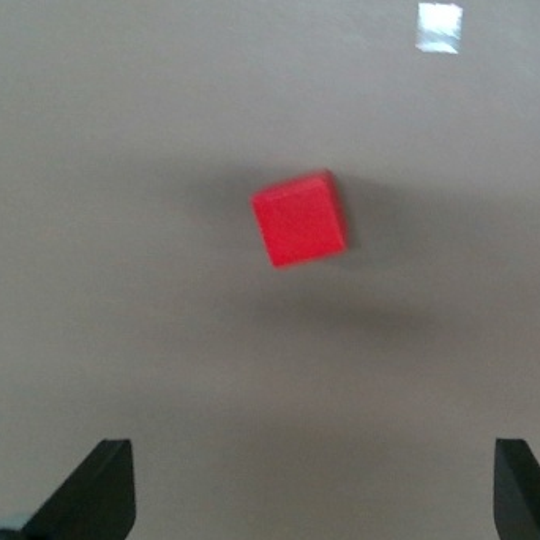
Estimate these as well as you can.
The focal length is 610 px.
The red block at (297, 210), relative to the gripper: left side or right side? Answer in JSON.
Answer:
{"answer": "left"}
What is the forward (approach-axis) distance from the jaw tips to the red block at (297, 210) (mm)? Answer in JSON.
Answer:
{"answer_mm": 220}
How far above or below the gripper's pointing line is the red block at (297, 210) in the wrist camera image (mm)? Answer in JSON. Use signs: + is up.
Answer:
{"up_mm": 50}
